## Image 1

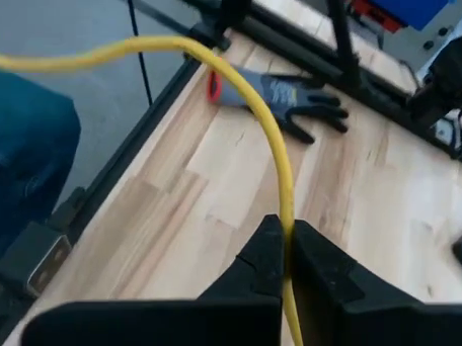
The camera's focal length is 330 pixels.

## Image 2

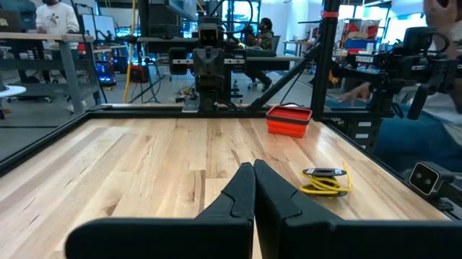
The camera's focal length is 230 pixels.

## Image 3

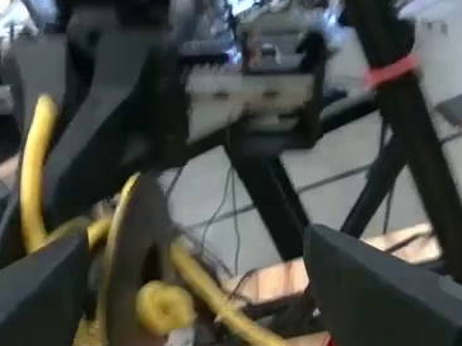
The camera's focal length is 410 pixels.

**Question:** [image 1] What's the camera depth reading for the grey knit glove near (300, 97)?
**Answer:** 48.4 cm

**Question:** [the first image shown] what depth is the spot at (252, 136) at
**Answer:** 43.5 cm

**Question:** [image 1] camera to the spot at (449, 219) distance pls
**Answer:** 47.6 cm

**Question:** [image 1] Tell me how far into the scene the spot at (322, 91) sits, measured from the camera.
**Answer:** 50.2 cm

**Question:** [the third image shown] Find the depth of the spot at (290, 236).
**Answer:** 106.8 cm

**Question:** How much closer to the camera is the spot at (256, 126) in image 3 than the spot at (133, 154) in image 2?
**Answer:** 32.4 cm

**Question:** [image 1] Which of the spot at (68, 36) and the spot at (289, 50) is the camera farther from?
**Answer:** The spot at (68, 36)

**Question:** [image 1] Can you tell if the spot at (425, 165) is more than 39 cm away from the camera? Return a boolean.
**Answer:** True

